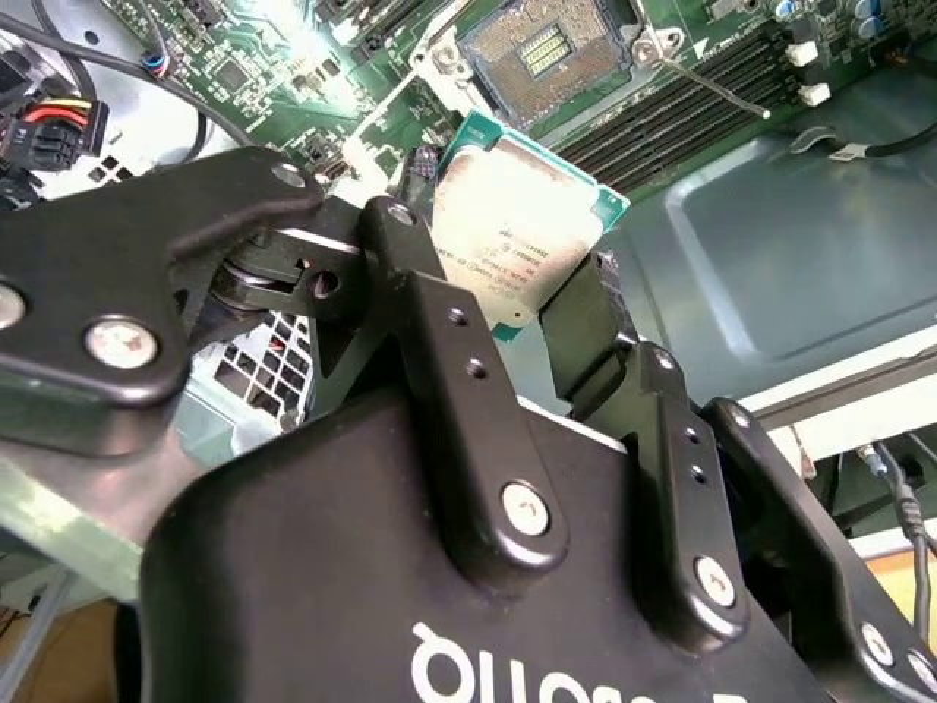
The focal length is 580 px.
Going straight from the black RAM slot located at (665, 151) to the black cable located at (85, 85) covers 0.26 meters.
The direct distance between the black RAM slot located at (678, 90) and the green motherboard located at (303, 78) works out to 0.17 meters.
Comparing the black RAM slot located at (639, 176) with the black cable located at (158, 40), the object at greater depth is the black RAM slot.
